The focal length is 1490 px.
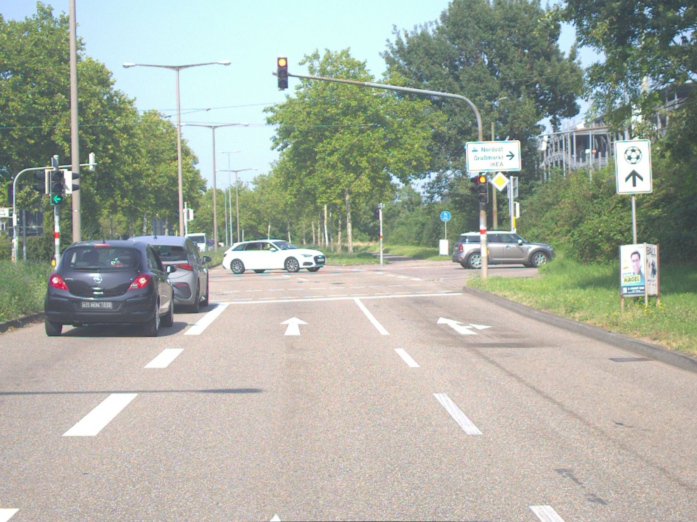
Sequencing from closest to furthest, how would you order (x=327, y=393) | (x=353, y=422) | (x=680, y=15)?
(x=353, y=422) → (x=327, y=393) → (x=680, y=15)

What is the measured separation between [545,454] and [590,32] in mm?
19725

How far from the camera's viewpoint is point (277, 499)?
349 inches

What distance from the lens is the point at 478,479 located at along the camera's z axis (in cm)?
949

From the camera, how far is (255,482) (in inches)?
375

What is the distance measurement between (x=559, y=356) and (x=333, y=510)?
1127 cm

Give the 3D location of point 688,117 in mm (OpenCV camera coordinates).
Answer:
(5844, -2453, 25550)

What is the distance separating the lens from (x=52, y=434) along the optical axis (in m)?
11.7

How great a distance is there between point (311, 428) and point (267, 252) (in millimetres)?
51695

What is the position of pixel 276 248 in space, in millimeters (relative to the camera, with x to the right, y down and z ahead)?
(-3064, -547, 63510)

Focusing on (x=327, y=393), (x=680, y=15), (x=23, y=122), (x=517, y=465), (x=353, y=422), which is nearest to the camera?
(x=517, y=465)

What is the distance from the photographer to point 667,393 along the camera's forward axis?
48.2ft

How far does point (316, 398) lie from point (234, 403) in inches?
32.9

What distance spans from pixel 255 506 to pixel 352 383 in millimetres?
7140

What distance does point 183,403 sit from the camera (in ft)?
46.1

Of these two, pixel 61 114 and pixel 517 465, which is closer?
pixel 517 465

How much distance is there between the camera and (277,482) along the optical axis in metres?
9.58

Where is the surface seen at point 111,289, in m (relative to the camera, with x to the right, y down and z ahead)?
(-3.51, 0.43, 22.14)

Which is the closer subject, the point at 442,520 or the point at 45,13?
the point at 442,520

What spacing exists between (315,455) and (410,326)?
51.1 ft

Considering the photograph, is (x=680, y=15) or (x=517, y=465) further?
(x=680, y=15)

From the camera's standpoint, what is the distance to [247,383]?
52.2 ft

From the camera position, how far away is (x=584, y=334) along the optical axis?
2389 centimetres
